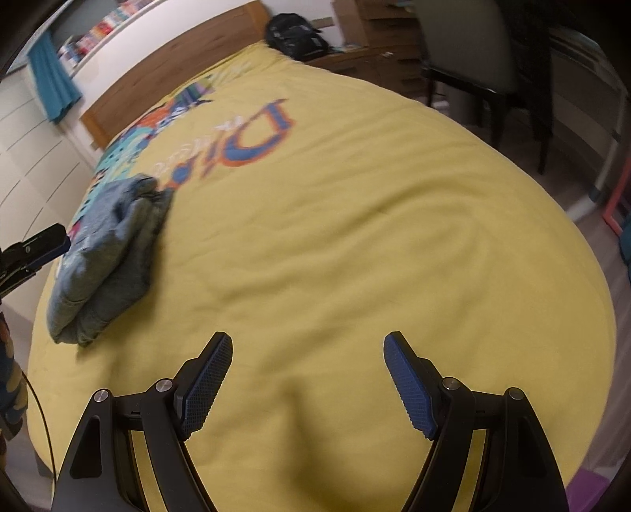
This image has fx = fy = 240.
Could you estimate how far the spot at pixel (497, 164) is from the camera in inches?
7.1 in
Find the distance between the spot at pixel (248, 281) and the camera. I need it in inches.
7.6 in
I'm trying to figure out if the spot at pixel (270, 420) or the spot at pixel (486, 172) is closer to the camera. Which?
the spot at pixel (270, 420)
Tell me the depth offset from the spot at pixel (470, 238) to the spot at pixel (153, 193). I need it in inches.
5.5 in
How far into the scene is the spot at pixel (426, 107), counting from the camera in inches?
11.0 in
Give the 3D distance separating the spot at pixel (270, 420) and the spot at pixel (248, 281). I need it in inches.
4.3 in
